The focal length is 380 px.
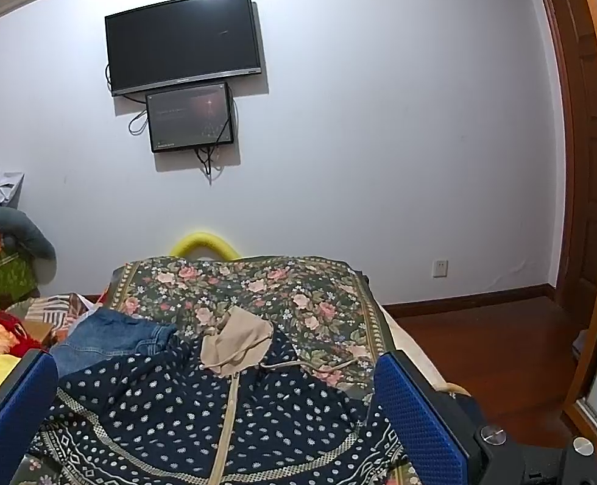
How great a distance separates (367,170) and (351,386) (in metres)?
1.32

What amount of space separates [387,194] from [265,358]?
52.77 inches

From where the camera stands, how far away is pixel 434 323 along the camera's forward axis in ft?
6.15

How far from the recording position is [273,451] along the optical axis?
1.465ft

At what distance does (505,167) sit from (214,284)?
1684 millimetres

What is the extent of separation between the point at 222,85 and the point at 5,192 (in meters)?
1.27

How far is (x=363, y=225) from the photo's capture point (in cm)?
184.2

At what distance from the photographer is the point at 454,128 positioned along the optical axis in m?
1.75

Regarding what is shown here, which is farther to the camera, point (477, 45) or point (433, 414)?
point (477, 45)

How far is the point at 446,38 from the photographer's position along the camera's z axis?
1.63 m

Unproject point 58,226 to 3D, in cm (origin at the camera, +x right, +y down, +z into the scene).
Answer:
(-127.4, -9.4, 171.8)

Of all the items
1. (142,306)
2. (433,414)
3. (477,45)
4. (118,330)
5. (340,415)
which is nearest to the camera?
(433,414)

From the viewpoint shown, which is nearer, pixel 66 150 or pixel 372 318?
pixel 372 318

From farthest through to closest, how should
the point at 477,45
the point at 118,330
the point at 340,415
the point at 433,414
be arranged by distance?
the point at 477,45, the point at 118,330, the point at 340,415, the point at 433,414

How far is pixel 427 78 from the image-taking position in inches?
66.08

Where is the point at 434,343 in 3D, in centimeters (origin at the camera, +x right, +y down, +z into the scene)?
(66.8, 47.0, 168.3)

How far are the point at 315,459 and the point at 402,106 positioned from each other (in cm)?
165.0

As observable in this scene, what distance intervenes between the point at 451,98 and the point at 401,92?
11.27 inches

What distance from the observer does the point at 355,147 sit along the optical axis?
5.706 ft

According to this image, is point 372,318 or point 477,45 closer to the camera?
point 372,318

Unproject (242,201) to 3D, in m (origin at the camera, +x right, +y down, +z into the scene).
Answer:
(-0.265, -0.195, 1.767)

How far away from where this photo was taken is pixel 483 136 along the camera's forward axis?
1.77m

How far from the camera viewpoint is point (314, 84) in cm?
165.1
